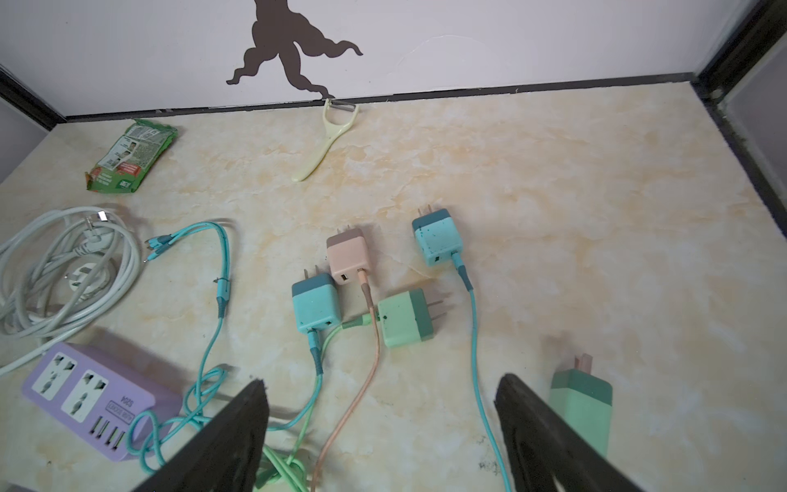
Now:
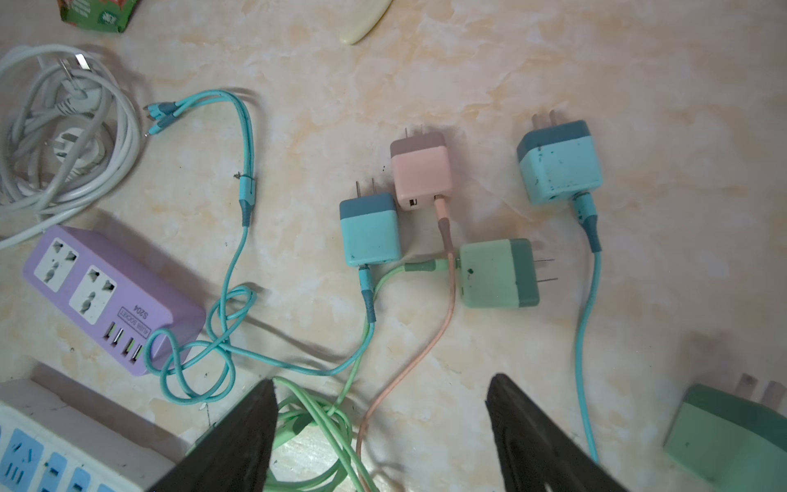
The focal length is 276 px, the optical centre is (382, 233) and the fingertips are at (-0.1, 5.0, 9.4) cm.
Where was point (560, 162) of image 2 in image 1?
[434, 235]
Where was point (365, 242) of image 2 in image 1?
[310, 310]
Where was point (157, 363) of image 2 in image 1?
[137, 444]
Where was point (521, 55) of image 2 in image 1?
[410, 174]
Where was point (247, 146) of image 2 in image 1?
[224, 257]
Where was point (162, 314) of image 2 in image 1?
[146, 399]
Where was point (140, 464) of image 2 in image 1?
out of view
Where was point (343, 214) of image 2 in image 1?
[294, 293]
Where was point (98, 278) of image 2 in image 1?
[92, 380]
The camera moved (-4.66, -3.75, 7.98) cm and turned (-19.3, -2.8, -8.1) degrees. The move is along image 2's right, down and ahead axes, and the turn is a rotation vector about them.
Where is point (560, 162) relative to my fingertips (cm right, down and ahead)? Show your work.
In image 1: (434, 235)
Lens distortion: small
With the camera's turn undone = (434, 235) rotated by (19.3, 2.8, 8.1) degrees = (457, 147)
Parallax in x = 457 - 560 = -103 px
Pixels from centre = 457 - 382 = 75 px
Depth = (focal length * move right - pixels from centre * move ahead) / parallax = (276 * (-4.66) - 75 * 7.98) / (-103) = (-1286.16 - 598.5) / (-103) = -1884.66 / (-103) = 18.3 cm
Right of the camera ~ 11.8 cm
Down from the camera ~ -4.4 cm
Offset = (right, down, depth) - fingertips = (11.8, -4.4, 18.3) - (-0.1, 5.0, 9.4) = (11.9, -9.4, 8.9) cm
Is that point where the fingertips would close? no
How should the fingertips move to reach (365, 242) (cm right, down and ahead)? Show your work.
In image 1: (310, 310)
Lens distortion: small
With the camera's turn undone = (310, 310) rotated by (19.3, 2.8, 8.1) degrees = (323, 206)
Parallax in x = 323 - 365 = -42 px
Pixels from centre = 323 - 382 = -59 px
Depth = (focal length * move right - pixels from centre * move ahead) / parallax = (276 * (-4.66) - (-59) * 7.98) / (-42) = (-1286.16 - (-470.82)) / (-42) = -815.34 / (-42) = 19.4 cm
Right of the camera = (x - centre x) * depth / focal length = (365 - 382) * 19.4 / 276 = -1.2 cm
Down from the camera = (y - centre y) * depth / focal length = (242 - 233) * 19.4 / 276 = 0.6 cm
Offset = (right, down, depth) - fingertips = (-1.2, 0.6, 19.4) - (-0.1, 5.0, 9.4) = (-1.1, -4.4, 10.0) cm
Is that point where the fingertips would close? no
